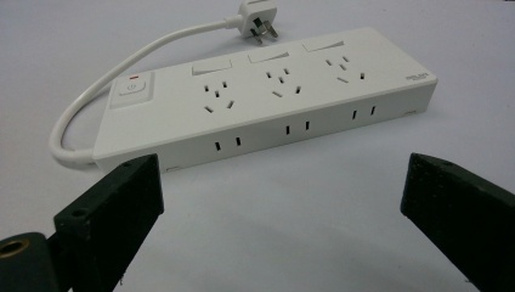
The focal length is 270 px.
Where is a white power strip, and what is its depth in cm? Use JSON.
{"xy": [267, 104], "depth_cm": 16.3}
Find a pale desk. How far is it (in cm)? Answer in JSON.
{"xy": [292, 231], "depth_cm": 13.1}
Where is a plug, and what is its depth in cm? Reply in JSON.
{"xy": [258, 21], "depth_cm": 25.6}
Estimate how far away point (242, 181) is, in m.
0.155
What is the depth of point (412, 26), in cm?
26.3
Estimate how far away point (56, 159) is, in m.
0.182
